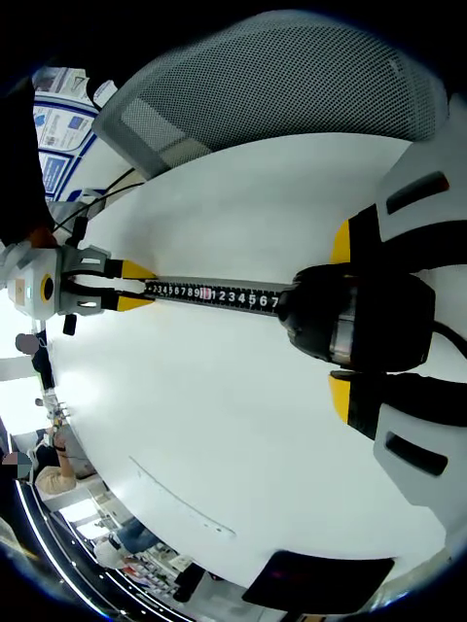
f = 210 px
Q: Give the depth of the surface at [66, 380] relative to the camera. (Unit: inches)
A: 26.2
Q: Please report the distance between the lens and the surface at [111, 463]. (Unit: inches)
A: 18.2
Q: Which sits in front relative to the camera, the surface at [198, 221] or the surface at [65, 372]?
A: surface at [198, 221]
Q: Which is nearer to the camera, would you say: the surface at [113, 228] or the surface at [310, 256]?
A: surface at [310, 256]
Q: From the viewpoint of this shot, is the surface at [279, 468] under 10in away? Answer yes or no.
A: Yes
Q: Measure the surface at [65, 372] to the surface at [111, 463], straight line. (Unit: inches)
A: 18.2
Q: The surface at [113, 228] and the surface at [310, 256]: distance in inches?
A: 14.9
